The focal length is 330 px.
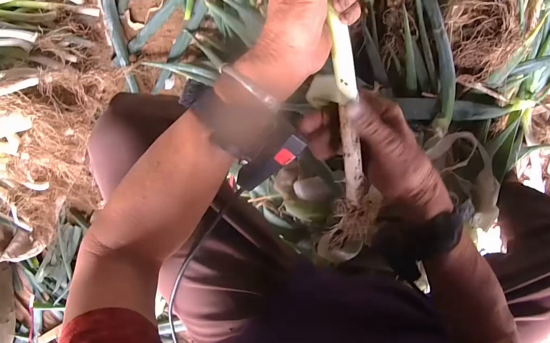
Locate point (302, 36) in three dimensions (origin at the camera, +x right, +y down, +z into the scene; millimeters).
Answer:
(21, -102, 236)

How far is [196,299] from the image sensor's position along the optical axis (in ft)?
1.132

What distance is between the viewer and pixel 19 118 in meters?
0.557

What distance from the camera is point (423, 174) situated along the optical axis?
0.989ft

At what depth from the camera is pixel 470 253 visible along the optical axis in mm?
303

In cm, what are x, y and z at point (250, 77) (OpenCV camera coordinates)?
(-1.8, -7.0, 24.2)

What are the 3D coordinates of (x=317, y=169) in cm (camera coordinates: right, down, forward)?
(7.4, -0.4, 57.9)

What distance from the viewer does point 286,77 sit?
250mm

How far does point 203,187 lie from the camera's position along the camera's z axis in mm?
269

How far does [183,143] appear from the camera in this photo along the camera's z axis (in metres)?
0.253

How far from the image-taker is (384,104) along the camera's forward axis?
0.316 meters

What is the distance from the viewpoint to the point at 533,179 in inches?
31.15
